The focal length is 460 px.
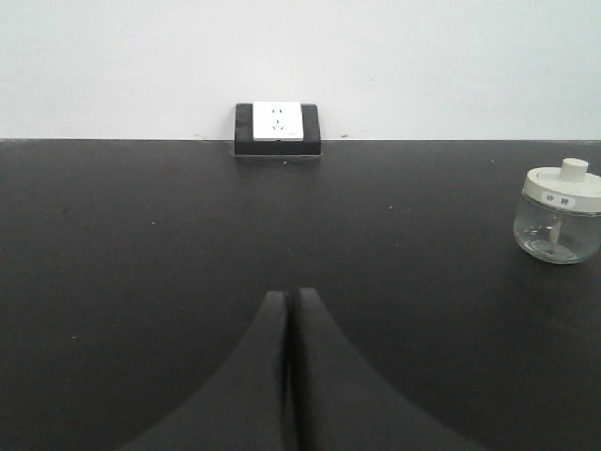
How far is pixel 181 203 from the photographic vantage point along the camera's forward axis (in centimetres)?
59.2

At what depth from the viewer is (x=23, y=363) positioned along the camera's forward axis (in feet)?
1.09

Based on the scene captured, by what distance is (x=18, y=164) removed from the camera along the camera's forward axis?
2.301 feet

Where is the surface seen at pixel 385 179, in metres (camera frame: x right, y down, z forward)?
(0.144, -0.036, 0.683)

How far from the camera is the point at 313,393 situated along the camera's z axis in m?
0.07

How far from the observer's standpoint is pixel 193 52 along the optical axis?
2.582 ft

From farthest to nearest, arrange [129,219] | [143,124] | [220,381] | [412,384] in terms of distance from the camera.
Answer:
[143,124] > [129,219] > [412,384] > [220,381]

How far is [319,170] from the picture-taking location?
2.339 ft

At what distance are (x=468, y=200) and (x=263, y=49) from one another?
0.42 meters

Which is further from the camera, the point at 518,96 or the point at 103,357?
the point at 518,96

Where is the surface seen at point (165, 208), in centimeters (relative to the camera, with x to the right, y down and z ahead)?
(-15.5, 0.5, 57.8)

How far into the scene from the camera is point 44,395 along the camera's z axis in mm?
306

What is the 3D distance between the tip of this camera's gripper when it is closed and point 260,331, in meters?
0.03

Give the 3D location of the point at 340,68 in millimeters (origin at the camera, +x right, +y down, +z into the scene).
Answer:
(91, -241, 815)

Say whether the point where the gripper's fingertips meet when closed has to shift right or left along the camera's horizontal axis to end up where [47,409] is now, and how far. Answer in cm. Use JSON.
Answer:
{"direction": "left", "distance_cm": 15.5}

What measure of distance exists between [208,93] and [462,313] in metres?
0.59

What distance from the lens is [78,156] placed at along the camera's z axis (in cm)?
74.6

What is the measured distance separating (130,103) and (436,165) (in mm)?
534

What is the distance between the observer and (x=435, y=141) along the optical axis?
34.27 inches

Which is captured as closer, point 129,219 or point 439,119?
point 129,219

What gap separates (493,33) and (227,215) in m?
0.58

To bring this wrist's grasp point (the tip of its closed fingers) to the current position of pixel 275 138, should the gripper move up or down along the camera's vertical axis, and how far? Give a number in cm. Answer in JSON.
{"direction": "up", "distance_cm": 14.0}

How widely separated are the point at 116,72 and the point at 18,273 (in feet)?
1.51

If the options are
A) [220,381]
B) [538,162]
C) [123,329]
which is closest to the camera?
[220,381]

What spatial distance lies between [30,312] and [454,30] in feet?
2.49

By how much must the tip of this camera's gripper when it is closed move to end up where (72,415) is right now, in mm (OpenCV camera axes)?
(-137, 104, 172)

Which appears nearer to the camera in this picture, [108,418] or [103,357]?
[108,418]
